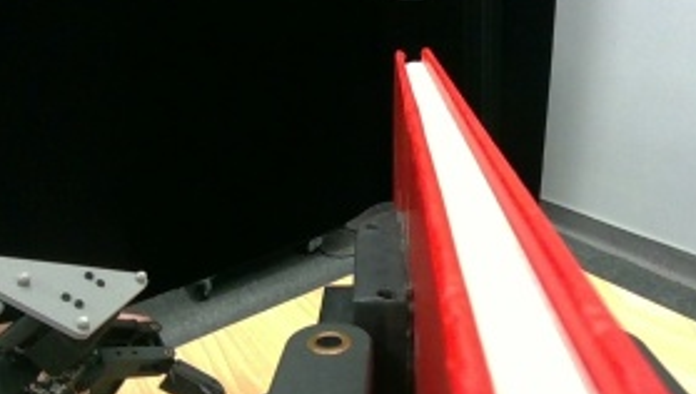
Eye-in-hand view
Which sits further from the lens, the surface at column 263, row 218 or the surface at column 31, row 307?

The surface at column 263, row 218 is further away.

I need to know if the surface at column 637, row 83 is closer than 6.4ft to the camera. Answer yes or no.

Yes

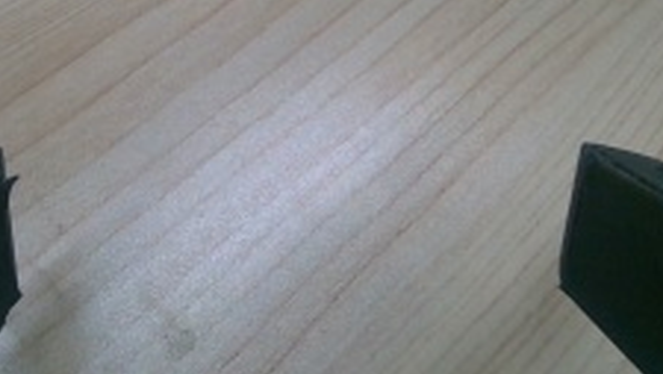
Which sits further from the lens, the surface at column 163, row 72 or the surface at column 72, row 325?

The surface at column 163, row 72 is further away.

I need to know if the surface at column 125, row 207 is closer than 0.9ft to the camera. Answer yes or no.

Yes

